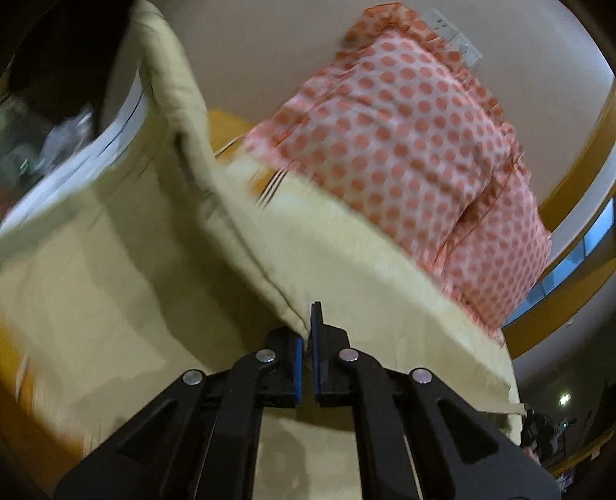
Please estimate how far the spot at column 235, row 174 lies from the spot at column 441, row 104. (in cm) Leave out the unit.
41.7
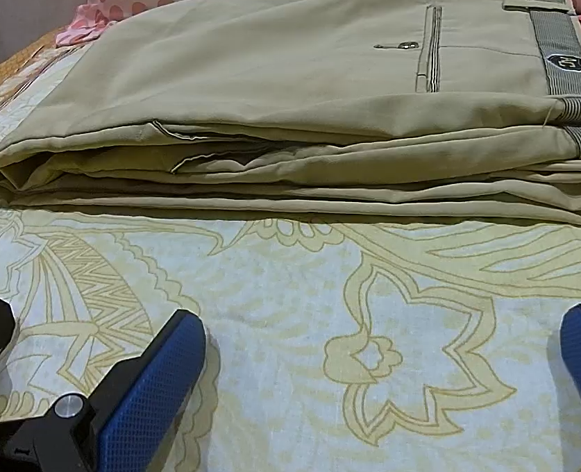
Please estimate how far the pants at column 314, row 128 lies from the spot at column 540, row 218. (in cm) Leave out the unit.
8.9
